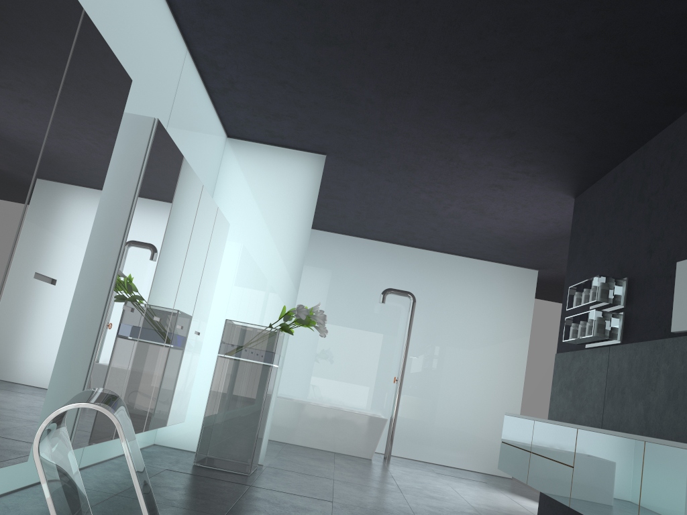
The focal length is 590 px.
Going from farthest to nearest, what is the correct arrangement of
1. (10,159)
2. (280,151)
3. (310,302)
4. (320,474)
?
(310,302)
(280,151)
(320,474)
(10,159)

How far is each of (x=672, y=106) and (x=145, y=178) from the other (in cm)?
424

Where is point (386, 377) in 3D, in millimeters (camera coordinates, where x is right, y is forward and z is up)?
(765, 10685, -1918)

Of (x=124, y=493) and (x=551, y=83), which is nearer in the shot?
(x=124, y=493)

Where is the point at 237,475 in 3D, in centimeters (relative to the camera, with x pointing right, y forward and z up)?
(-104, 583, -201)

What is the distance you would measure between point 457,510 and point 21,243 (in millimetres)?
5132

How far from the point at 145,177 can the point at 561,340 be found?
5.04 metres

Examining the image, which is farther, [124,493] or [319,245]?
[319,245]

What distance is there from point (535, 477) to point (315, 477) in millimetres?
2650

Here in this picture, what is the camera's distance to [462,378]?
10694mm

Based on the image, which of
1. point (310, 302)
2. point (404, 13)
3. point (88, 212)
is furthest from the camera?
point (310, 302)

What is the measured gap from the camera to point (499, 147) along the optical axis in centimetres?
630

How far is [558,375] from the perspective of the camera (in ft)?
22.1

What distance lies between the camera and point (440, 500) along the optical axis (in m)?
6.65

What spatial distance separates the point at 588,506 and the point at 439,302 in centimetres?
722

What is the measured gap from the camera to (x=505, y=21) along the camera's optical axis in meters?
4.27

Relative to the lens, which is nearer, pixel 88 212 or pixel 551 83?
pixel 88 212

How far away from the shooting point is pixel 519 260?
10681 mm

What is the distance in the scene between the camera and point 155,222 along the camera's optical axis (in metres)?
4.35

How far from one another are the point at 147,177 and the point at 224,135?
3.42m

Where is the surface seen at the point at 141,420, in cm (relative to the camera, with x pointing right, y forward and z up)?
(-166, 489, -124)

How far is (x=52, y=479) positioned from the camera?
67.3 inches

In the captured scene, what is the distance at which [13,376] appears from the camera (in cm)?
283
